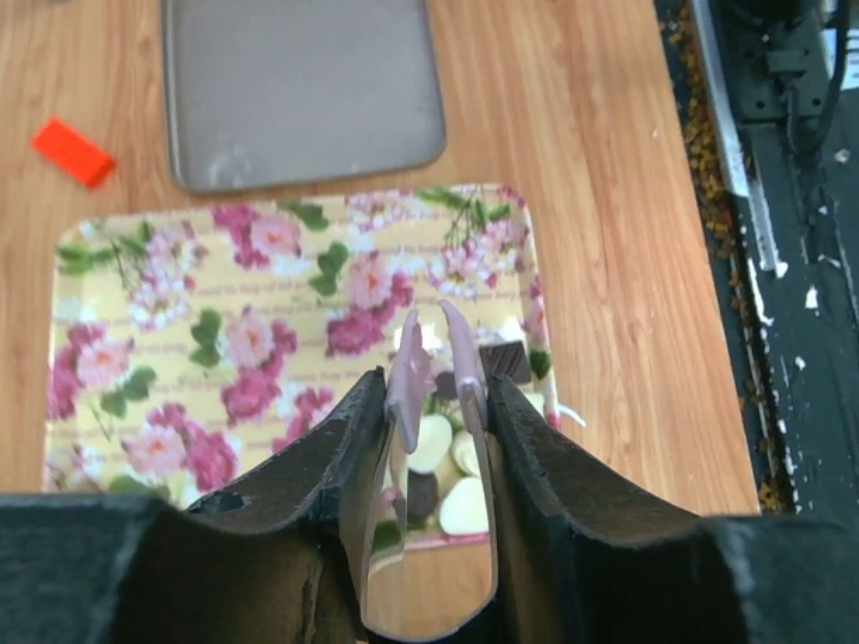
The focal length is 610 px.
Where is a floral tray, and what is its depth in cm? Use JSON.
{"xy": [232, 303], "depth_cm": 37.8}
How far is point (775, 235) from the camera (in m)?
0.401
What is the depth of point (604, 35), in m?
0.436
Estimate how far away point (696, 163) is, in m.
0.433
